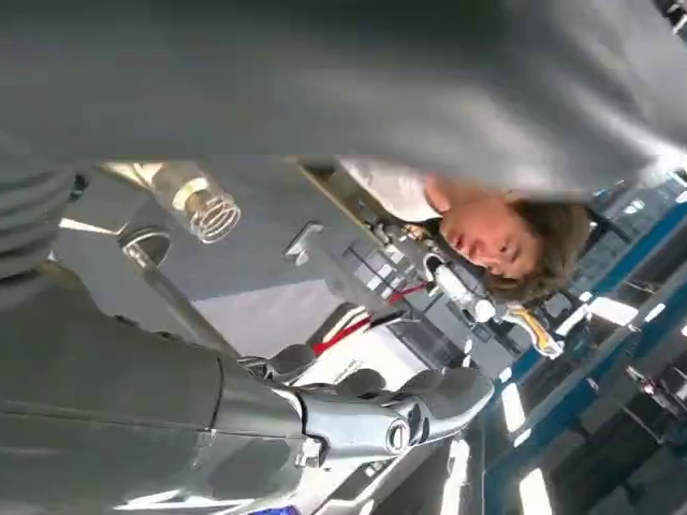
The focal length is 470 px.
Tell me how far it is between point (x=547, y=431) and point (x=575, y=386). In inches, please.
roughly 17.0 in
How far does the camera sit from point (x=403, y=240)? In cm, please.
Roughly 216.3 cm from the viewpoint.
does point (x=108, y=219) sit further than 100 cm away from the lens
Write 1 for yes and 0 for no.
0
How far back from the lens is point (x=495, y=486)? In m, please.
Depth: 3.780 m.
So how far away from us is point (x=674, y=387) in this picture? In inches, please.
70.6 in, roughly.
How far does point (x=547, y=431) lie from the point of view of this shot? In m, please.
The camera is 3.661 m from point (x=547, y=431).
